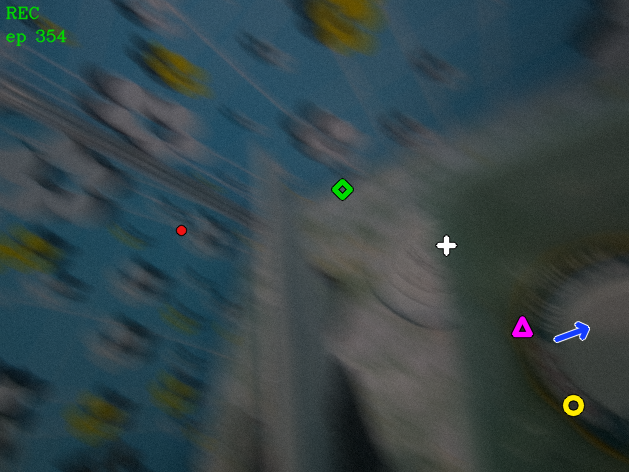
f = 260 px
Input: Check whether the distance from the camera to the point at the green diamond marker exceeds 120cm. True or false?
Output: False
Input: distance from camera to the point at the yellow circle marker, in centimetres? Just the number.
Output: 25.2
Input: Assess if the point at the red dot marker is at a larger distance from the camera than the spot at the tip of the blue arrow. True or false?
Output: True
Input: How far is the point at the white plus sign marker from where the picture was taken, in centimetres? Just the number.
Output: 23.6
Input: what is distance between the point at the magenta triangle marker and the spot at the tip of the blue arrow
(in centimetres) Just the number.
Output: 5.3
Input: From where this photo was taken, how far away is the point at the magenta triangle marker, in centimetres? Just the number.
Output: 29.9
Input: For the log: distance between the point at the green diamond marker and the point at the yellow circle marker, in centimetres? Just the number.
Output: 51.6
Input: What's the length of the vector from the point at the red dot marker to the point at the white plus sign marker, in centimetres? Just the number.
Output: 77.9
